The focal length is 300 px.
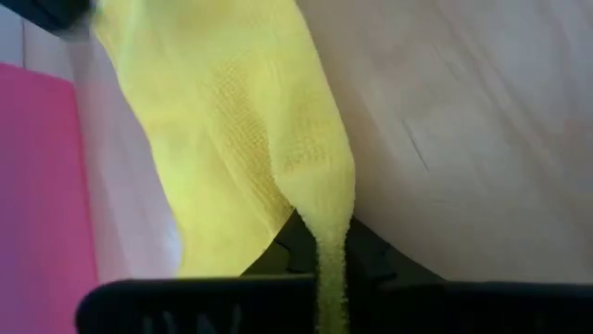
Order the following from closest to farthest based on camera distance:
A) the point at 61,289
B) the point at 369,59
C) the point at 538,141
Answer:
the point at 538,141, the point at 369,59, the point at 61,289

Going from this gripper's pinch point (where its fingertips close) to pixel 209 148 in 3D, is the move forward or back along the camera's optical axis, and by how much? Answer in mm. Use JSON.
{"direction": "forward", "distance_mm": 24}

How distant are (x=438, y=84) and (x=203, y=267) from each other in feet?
0.402

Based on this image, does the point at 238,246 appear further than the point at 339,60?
Yes

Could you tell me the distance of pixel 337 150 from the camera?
0.095 m

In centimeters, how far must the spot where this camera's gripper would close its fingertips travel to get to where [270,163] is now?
3.1

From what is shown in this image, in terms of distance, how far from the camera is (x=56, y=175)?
236 millimetres

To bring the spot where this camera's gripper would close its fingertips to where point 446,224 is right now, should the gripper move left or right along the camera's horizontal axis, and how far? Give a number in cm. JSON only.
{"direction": "right", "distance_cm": 3.1}

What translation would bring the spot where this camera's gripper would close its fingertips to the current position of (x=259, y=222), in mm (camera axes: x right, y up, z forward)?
(-26, -2, 11)

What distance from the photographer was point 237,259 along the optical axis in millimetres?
128

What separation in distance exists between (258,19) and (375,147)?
6.8 centimetres

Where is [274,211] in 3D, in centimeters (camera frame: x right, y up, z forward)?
(-0.9, -1.6, 11.5)

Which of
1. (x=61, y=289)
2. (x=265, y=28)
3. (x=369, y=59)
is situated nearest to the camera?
(x=369, y=59)

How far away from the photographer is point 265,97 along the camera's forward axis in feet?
0.369

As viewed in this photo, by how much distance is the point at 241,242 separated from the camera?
12.7 cm

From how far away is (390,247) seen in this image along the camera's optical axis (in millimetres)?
72

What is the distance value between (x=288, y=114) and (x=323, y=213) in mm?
36

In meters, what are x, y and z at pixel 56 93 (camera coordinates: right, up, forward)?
(-0.202, 0.064, 0.246)

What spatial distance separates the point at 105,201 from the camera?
20.8 cm

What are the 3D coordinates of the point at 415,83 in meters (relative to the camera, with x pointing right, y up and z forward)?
(0.033, 0.025, 0.084)

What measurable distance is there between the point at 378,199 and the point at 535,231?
39 mm

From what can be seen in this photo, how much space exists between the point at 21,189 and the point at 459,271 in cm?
28.2

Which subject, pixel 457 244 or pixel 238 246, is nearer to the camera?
pixel 457 244

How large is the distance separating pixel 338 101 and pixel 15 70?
0.270 metres

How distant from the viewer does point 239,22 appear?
12.0 cm

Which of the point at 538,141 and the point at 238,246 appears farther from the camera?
the point at 238,246

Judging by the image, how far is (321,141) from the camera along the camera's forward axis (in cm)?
9.7
